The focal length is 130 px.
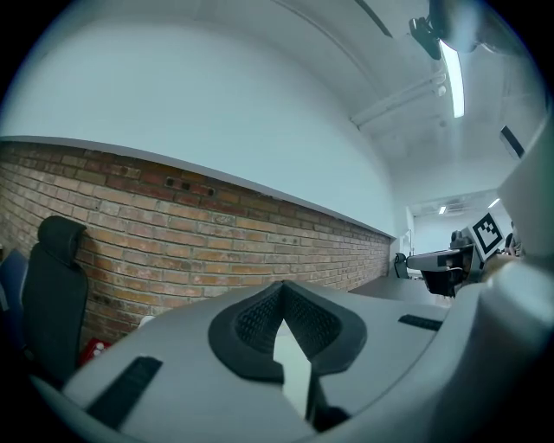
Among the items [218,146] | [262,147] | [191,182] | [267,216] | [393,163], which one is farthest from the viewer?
[393,163]

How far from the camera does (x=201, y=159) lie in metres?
0.437

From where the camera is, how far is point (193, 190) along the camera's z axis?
0.537m

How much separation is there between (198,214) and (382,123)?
277.0cm

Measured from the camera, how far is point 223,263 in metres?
0.580

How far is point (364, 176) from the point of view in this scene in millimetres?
1283

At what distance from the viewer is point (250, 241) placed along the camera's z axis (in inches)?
26.23

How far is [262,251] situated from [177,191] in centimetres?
51.3

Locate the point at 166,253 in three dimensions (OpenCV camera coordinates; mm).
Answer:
(-479, 148, 449)

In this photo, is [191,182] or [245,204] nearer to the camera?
[191,182]

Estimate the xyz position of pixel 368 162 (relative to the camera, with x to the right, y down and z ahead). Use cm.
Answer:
(116.6, -74.7, 143.8)

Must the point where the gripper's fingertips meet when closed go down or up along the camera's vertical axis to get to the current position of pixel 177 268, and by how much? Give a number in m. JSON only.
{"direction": "down", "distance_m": 0.161}

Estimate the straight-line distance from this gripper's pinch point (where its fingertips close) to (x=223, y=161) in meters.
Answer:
0.529

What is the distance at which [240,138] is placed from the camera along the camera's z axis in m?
0.531

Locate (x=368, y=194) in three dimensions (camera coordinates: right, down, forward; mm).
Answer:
(986, -277, 1271)

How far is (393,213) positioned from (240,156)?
2.733m

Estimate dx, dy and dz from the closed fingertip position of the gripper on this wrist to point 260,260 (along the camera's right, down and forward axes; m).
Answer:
(-0.105, 0.171, 0.574)

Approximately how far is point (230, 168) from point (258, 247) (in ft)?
1.369

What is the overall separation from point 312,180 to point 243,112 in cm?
53.6

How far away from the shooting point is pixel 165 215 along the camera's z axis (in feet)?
1.521

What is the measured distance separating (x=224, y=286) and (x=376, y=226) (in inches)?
63.09

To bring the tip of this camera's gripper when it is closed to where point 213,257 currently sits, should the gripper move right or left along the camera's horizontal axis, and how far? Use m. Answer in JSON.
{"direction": "left", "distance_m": 0.312}

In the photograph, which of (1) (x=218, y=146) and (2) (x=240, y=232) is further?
(2) (x=240, y=232)

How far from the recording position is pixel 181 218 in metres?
0.500

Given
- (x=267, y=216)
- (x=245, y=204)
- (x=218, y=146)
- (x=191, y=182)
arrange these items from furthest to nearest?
(x=267, y=216), (x=245, y=204), (x=191, y=182), (x=218, y=146)

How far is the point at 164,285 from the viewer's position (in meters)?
0.423

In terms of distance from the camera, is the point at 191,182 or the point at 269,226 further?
the point at 269,226
